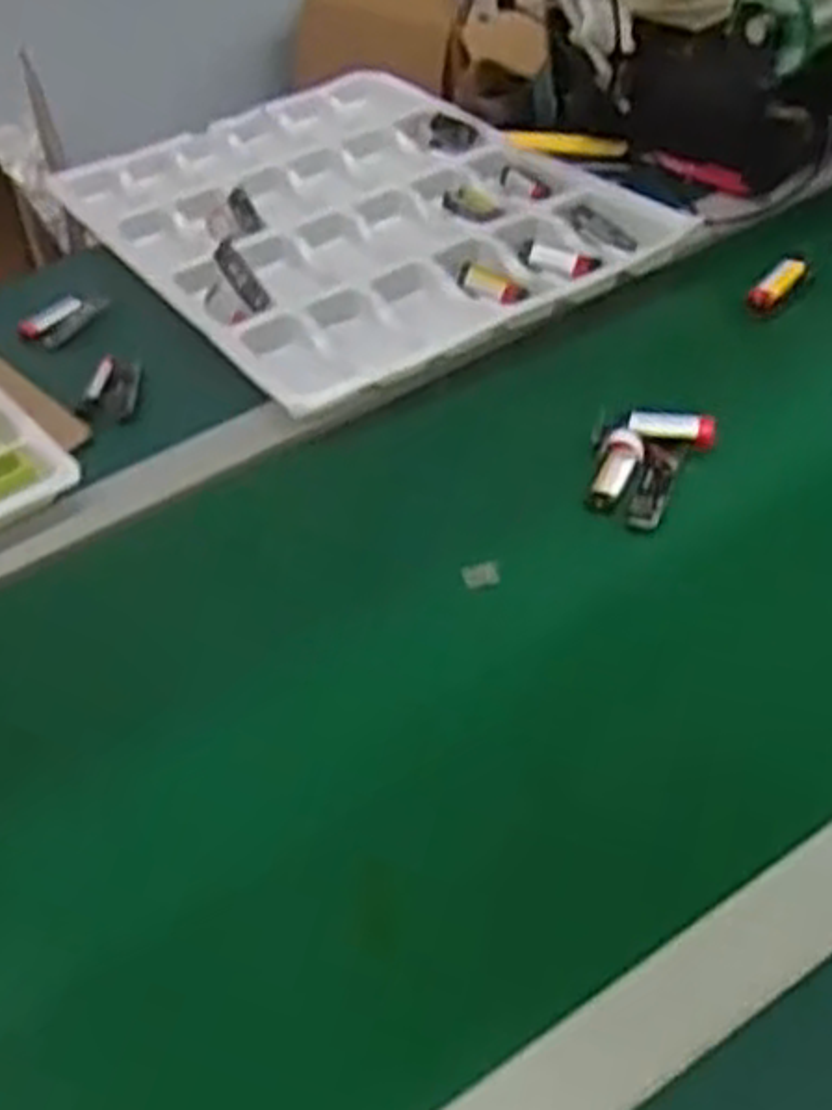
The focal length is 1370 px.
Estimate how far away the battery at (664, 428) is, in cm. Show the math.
Edge pixels: (627, 417), (716, 436)
Physical span ≈ 5.1 cm
Span in pixels = √((716 - 627)² + (436 - 417)²) = 91 px
Distance from the camera = focal length · physical span / span in pixels = 1370 · 5.1 / 91 = 76.8 cm
